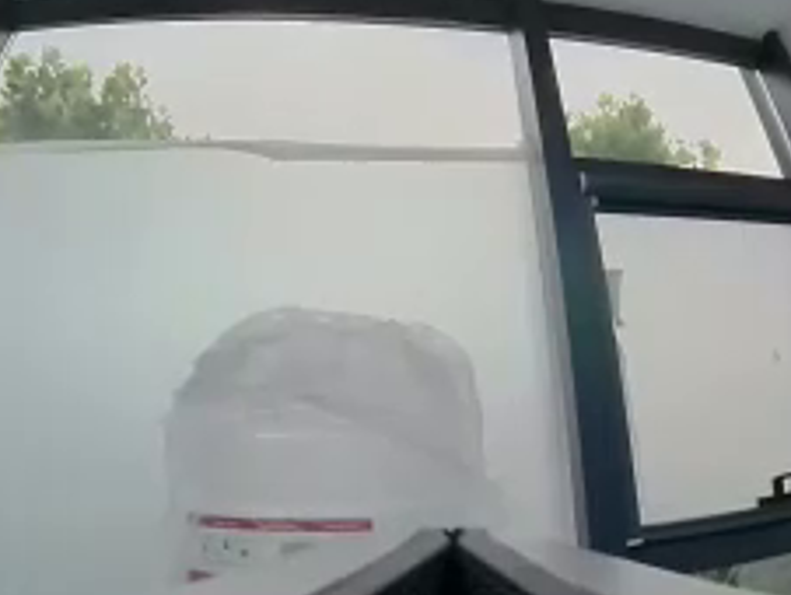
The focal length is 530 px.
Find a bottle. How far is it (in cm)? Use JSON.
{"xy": [327, 439], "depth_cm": 35.0}
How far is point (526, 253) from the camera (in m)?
1.162
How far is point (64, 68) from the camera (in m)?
1.253
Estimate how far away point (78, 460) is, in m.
0.865
